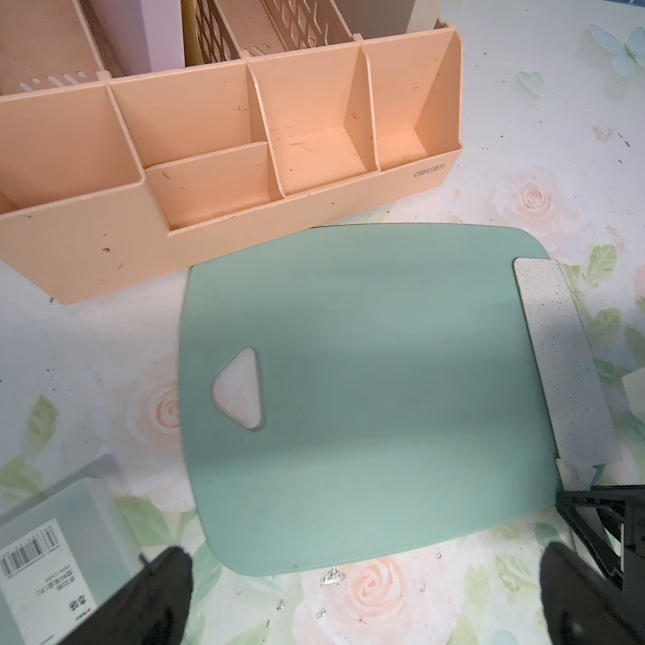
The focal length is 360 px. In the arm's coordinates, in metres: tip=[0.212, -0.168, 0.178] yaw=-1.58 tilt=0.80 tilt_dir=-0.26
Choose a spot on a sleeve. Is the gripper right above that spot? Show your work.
Sleeve: at (43, 563)
Spot straight below the gripper: (307, 484)
Gap right in the picture ≈ -0.143 m
Gap up in the picture ≈ -0.032 m
Picture right, in the arm's axes = (cos(yaw), sin(yaw)) = (cos(-1.58), sin(-1.58)) = (-0.009, -1.000)
Picture up, in the arm's axes = (-sin(yaw), cos(yaw)) = (1.000, -0.009)
Move = gap right × picture right + gap up × picture up = -0.143 × (-0.009, -1.000) + (-0.032) × (1.000, -0.009) = (-0.031, 0.143) m
Target = tip + move = (0.212, -0.168) + (-0.031, 0.143) = (0.181, -0.025) m
Distance to move = √((-0.031)² + 0.143²) = 0.146 m
Lined up (within 0.02 m)? 0.146 ≥ 0.02, so no
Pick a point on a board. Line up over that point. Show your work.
Board: at (363, 391)
Spot straight below the gripper: (307, 484)
Gap right in the picture ≈ 0.040 m
Gap up in the picture ≈ 0.063 m
Picture right, in the arm's axes = (cos(yaw), sin(yaw)) = (cos(-1.58), sin(-1.58)) = (-0.009, -1.000)
Picture up, in the arm's axes = (-sin(yaw), cos(yaw)) = (1.000, -0.009)
Move = gap right × picture right + gap up × picture up = 0.040 × (-0.009, -1.000) + 0.063 × (1.000, -0.009) = (0.063, -0.041) m
Target = tip + move = (0.212, -0.168) + (0.063, -0.041) = (0.275, -0.209) m
Distance to move = √(0.063² + (-0.041)²) = 0.075 m
Lined up before moving (within 0.02 m)? 0.075 ≥ 0.02, so no
